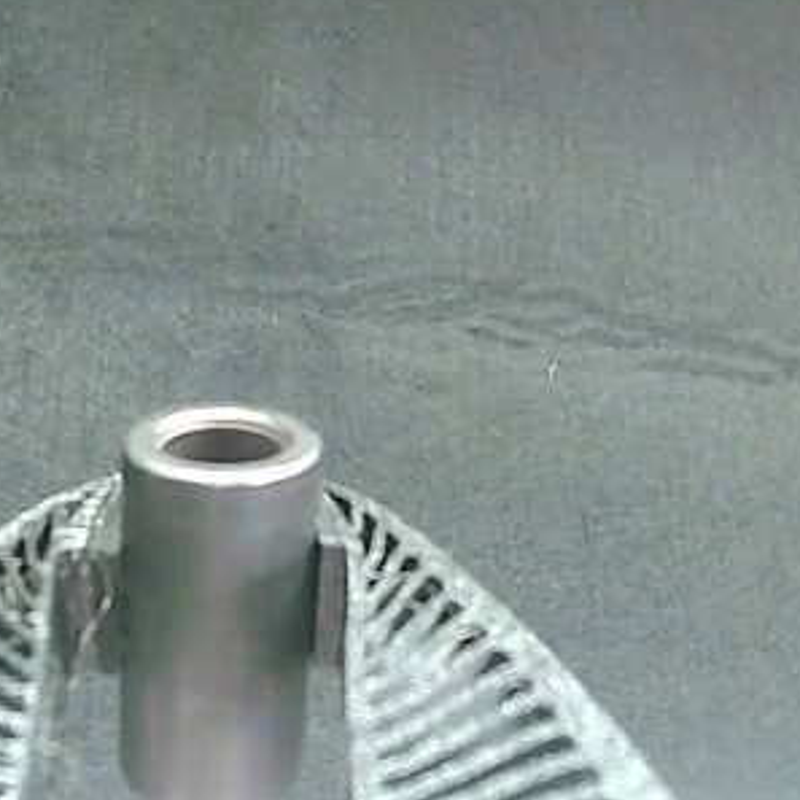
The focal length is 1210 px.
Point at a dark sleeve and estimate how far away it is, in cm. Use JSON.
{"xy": [219, 623], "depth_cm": 11.7}
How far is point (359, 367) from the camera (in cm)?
28.6
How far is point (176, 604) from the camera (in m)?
0.12
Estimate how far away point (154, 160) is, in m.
0.29
